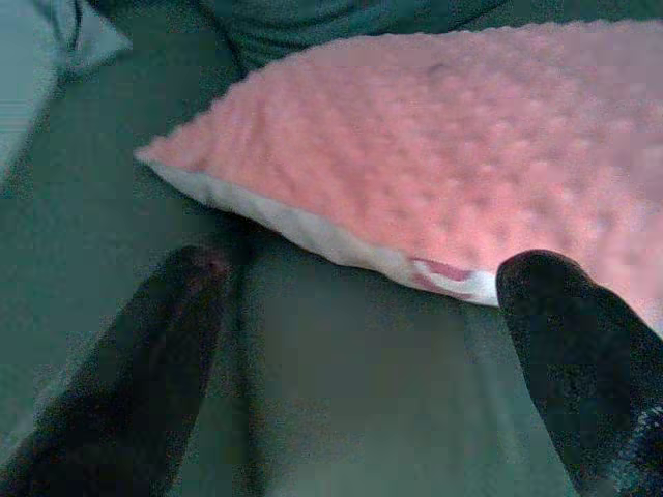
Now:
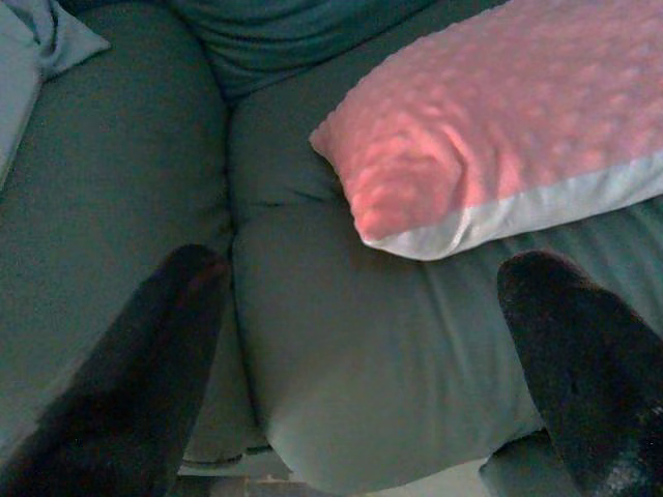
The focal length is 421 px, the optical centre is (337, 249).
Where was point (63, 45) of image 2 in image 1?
[84, 45]
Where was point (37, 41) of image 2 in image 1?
[57, 38]
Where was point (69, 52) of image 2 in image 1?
[90, 52]
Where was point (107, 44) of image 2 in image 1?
[130, 43]
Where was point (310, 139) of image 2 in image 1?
hidden
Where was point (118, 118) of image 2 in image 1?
[132, 126]
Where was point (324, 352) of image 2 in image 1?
[340, 416]
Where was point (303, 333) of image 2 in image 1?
[316, 390]
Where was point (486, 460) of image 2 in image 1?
out of view
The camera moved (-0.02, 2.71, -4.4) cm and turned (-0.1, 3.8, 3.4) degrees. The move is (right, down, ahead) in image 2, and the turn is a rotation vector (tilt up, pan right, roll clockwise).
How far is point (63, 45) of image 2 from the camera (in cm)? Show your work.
Same point in image 1: (84, 45)
Lens distortion: small
Without the rotation = (84, 45) rotated by (0.1, -3.8, -3.4) degrees = (32, 52)
Shift in x = 32 − 63 = -31 px
Pixels from centre = 32 − 337 = -305 px
Depth = (focal length × move right − pixels from centre × move ahead) ÷ shift = (421 × (-0.02) − (-305) × (-4.4)) ÷ (-31) = (-8.42 − 1342) ÷ (-31) = -1350.42 ÷ (-31) = 43.6 cm
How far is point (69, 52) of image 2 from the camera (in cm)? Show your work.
Same point in image 1: (90, 52)
Lens distortion: small
Without the rotation = (90, 52) rotated by (0.1, -3.8, -3.4) degrees = (39, 59)
Shift in x = 39 − 69 = -30 px
Pixels from centre = 39 − 337 = -298 px
Depth = (focal length × move right − pixels from centre × move ahead) ÷ shift = (421 × (-0.02) − (-298) × (-4.4)) ÷ (-30) = (-8.42 − 1311.2) ÷ (-30) = -1319.62 ÷ (-30) = 44.0 cm
